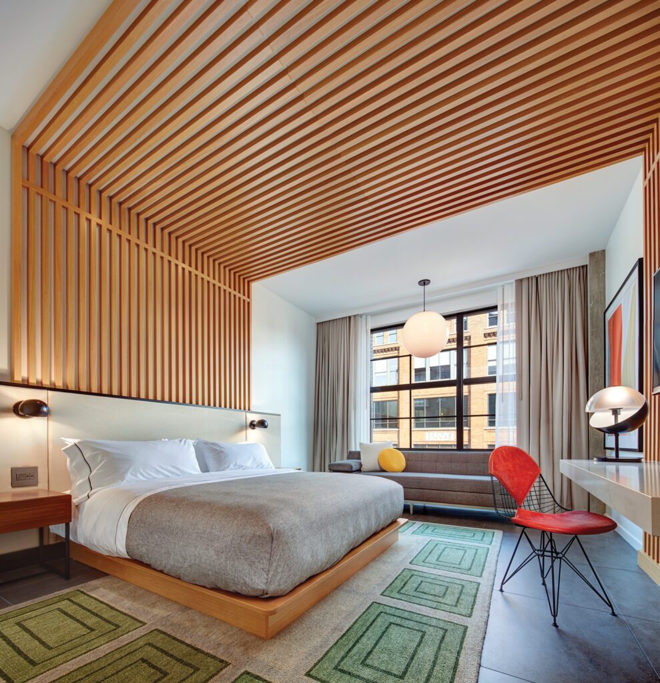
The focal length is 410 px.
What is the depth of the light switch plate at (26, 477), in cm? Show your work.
Edge pixels: (10, 477), (38, 477)
Real size ≈ 18.5 cm
Size in the image = 38 − 10 = 28 px
Distance from the camera = focal length × real size / size in the image = 410 × 18.5 / 28 = 270.9 cm
